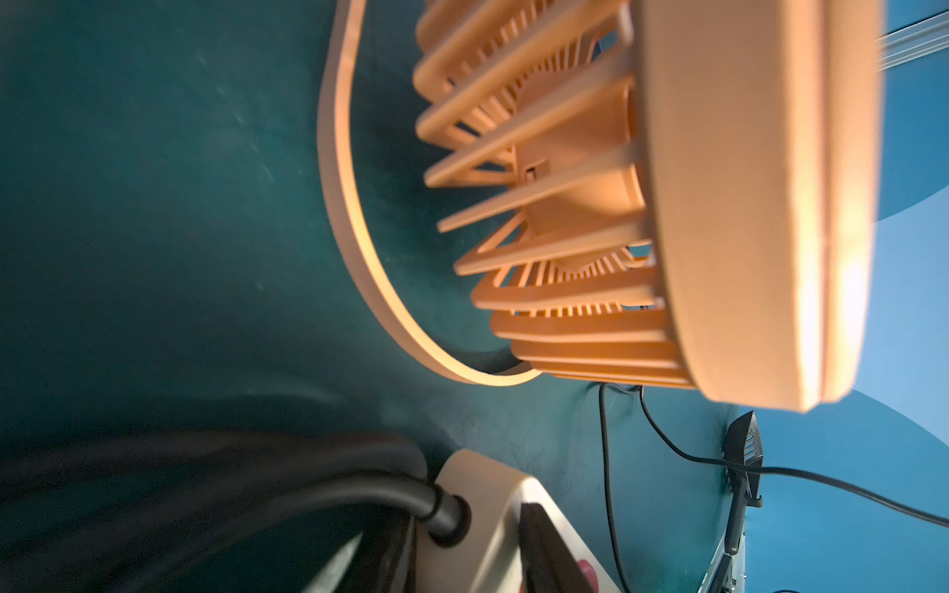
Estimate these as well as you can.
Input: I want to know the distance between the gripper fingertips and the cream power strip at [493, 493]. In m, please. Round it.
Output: 0.01 m.
